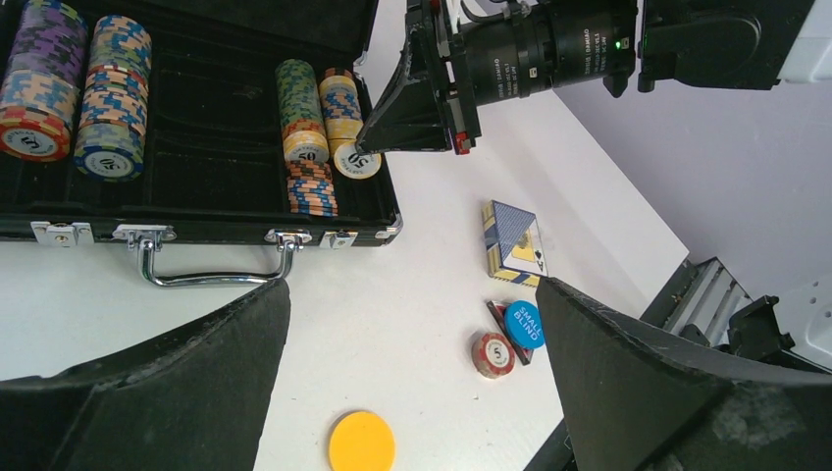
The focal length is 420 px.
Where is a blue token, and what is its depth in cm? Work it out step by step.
Position in the image: (524, 328)
Edge pixels: (519, 302), (527, 348)
Span in the image = sqrt((527 - 519)^2 + (348 - 302)^2) = 47 px
Physical span ≈ 4.6 cm
Distance = focal length * physical span / span in the image = 420 * 4.6 / 47 = 41.1 cm
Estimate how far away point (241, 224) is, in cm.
30.7
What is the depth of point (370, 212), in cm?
38.9
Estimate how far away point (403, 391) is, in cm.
34.2
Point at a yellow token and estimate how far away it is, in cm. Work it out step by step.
Position in the image: (362, 442)
Edge pixels: (330, 441), (393, 441)
Span in the image = 393 - 330 = 63 px
Physical span ≈ 4.8 cm
Distance = focal length * physical span / span in the image = 420 * 4.8 / 63 = 32.0 cm
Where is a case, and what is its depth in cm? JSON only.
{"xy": [206, 195], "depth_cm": 33.6}
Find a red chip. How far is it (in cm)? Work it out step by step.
Position in the image: (493, 352)
Edge pixels: (483, 335), (502, 375)
Span in the image = sqrt((502 - 483)^2 + (375 - 335)^2) = 44 px
Physical span ≈ 3.9 cm
Distance = focal length * physical span / span in the image = 420 * 3.9 / 44 = 37.2 cm
